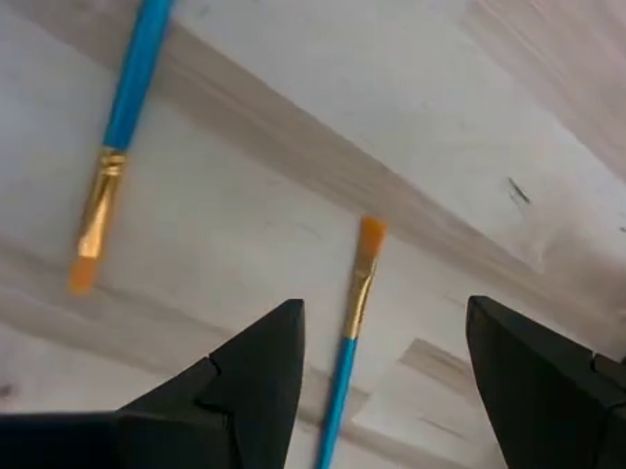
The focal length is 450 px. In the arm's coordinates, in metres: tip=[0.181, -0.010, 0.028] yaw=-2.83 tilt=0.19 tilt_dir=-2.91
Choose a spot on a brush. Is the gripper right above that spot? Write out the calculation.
Brush: at (374, 227)
Spot straight below the gripper: (360, 255)
Gap right in the image ≈ 0.005 m
Gap up in the image ≈ 0.009 m
Image right, in the arm's axes = (cos(yaw), sin(yaw)) = (cos(-2.83), sin(-2.83)) = (-0.952, -0.307)
Image up, in the arm's axes = (-sin(yaw), cos(yaw)) = (0.307, -0.952)
Move = gap right × image right + gap up × image up = 0.005 × (-0.952, -0.307) + 0.009 × (0.307, -0.952) = (-0.002, -0.010) m
Target = tip + move = (0.181, -0.010) + (-0.002, -0.010) = (0.179, -0.020) m
Distance to move = √((-0.002)² + (-0.010)²) = 0.010 m
Lined up (within 0.02 m)? 0.010 < 0.02, so yes
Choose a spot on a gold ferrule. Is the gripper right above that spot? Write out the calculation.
Gold ferrule: at (112, 159)
Spot straight below the gripper: (360, 255)
Gap right in the image ≈ -0.068 m
Gap up in the image ≈ 0.034 m
Image right, in the arm's axes = (cos(yaw), sin(yaw)) = (cos(-2.83), sin(-2.83)) = (-0.952, -0.307)
Image up, in the arm's axes = (-sin(yaw), cos(yaw)) = (0.307, -0.952)
Move = gap right × image right + gap up × image up = -0.068 × (-0.952, -0.307) + 0.034 × (0.307, -0.952) = (0.075, -0.011) m
Target = tip + move = (0.181, -0.010) + (0.075, -0.011) = (0.256, -0.021) m
Distance to move = √(0.075² + (-0.011)²) = 0.076 m
Lined up (within 0.02 m)? 0.076 ≥ 0.02, so no
